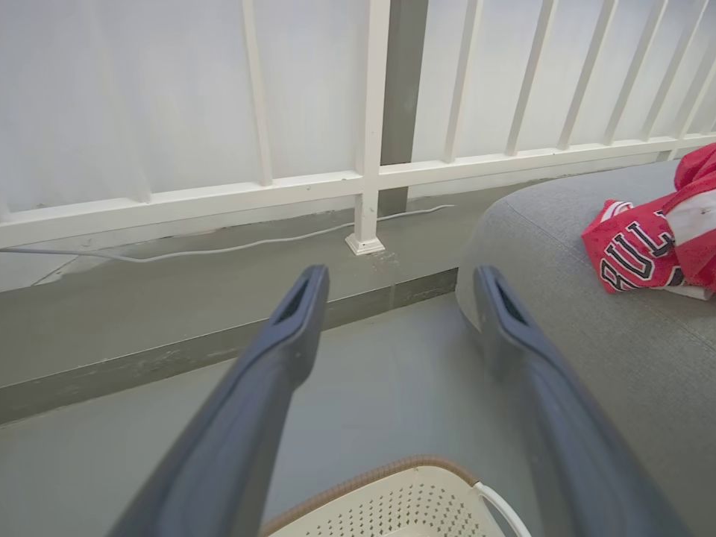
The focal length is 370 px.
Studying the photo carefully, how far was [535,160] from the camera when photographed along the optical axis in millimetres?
895

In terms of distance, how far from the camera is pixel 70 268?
2.496ft

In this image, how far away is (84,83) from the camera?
681 mm

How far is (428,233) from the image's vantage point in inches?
36.14

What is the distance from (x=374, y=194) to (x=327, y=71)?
1.065ft

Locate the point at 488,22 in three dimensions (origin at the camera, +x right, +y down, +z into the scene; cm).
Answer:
(33.9, -64.1, 88.4)

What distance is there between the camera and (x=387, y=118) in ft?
2.978

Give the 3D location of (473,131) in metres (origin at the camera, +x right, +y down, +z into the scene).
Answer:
(0.351, -0.420, 1.067)

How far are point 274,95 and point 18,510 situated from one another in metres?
0.822

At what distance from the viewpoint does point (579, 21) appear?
96.8 centimetres

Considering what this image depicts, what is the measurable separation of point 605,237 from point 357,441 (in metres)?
0.450

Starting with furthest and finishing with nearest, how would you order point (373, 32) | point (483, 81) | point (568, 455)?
1. point (483, 81)
2. point (373, 32)
3. point (568, 455)

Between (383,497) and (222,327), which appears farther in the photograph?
(222,327)

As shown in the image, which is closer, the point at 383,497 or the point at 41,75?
the point at 383,497

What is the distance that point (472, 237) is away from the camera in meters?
0.596

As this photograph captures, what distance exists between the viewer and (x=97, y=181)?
78.7 cm

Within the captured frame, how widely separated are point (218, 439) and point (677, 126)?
5.230ft

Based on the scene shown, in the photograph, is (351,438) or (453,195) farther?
(453,195)

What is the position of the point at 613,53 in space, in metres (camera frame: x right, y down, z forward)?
(0.711, -0.602, 0.915)

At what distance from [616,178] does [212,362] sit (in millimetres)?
755

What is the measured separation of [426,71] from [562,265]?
26.09 inches

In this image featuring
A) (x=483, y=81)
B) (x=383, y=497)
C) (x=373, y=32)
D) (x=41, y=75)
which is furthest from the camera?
(x=483, y=81)

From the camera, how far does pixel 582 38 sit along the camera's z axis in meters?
1.003
